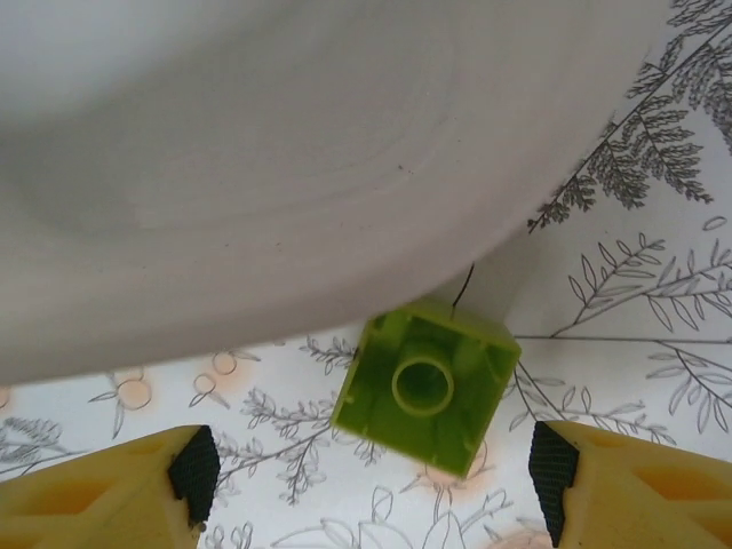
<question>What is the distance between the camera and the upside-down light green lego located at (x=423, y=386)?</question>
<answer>10.1 centimeters</answer>
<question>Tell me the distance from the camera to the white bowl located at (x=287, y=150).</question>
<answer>11.2 centimeters</answer>
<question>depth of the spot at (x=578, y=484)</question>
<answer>7.6 centimeters</answer>
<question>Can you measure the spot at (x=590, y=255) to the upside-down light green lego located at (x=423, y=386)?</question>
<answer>5.1 centimeters</answer>
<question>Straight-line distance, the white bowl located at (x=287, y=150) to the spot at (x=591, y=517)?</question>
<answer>9.9 centimeters</answer>
